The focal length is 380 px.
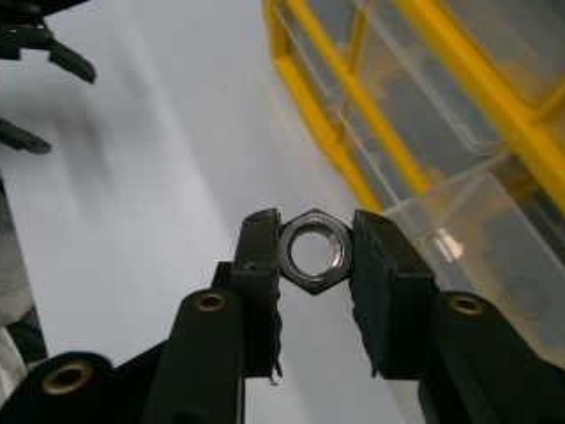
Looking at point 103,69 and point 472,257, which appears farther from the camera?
point 103,69

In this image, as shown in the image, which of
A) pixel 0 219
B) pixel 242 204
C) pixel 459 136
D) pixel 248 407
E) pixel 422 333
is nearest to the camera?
pixel 422 333

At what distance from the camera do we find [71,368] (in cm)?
5.7

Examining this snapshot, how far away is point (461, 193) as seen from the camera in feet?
0.613

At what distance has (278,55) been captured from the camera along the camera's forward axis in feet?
1.329

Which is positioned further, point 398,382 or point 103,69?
point 103,69

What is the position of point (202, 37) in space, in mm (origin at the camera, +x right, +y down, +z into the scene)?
(-96, -208, 455)

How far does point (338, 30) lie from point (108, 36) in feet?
1.083

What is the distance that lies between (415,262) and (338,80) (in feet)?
0.793

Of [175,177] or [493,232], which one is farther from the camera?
[175,177]

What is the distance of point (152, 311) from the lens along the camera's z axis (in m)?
0.338

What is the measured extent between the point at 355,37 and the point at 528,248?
0.162m

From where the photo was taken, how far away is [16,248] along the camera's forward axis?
447mm

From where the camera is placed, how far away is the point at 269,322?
0.076m

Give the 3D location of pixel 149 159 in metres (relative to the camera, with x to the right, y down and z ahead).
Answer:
(-0.139, -0.054, 0.396)

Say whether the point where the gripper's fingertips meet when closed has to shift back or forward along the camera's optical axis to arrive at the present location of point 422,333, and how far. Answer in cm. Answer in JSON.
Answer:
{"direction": "back", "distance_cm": 3.7}

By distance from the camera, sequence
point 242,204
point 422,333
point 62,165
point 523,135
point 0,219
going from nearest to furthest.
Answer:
point 422,333, point 523,135, point 242,204, point 62,165, point 0,219

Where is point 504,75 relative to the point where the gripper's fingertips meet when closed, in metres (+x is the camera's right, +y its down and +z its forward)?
(0.082, -0.064, 0.043)

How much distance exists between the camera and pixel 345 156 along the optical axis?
0.360 m

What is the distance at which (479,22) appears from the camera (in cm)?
15.6

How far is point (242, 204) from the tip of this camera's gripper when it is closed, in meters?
0.264

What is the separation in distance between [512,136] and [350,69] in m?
0.145

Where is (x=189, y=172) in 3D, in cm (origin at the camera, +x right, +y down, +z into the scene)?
(-9.4, -4.0, 38.8)

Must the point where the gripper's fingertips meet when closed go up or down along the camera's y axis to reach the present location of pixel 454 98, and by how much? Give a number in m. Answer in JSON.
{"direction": "up", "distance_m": 0.062}

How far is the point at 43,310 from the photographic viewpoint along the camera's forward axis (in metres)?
0.343

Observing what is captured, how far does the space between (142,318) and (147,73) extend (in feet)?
0.908

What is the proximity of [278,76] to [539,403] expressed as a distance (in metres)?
0.419
